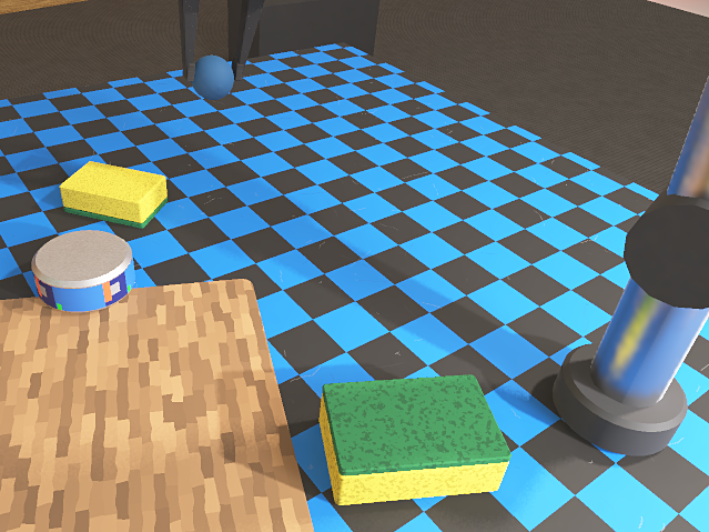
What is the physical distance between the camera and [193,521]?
40.1 centimetres

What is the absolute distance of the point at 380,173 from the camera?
2.623ft

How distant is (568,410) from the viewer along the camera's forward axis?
0.493 m

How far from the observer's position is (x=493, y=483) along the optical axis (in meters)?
0.438

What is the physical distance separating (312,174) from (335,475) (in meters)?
0.442

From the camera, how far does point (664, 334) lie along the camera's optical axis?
1.435 feet

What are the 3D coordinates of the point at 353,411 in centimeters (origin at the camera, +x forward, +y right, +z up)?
(43.9, -0.1, -9.9)

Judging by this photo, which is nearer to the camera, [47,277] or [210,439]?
[210,439]

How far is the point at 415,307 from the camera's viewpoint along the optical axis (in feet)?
1.960

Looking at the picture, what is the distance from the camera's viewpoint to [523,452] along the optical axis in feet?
1.563

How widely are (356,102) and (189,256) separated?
455 millimetres

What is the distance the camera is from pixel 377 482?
1.356 feet

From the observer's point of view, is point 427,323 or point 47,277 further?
point 427,323

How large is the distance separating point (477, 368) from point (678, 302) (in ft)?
0.576

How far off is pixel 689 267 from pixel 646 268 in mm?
24

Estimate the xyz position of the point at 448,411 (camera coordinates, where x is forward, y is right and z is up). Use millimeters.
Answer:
(449, 65, -100)
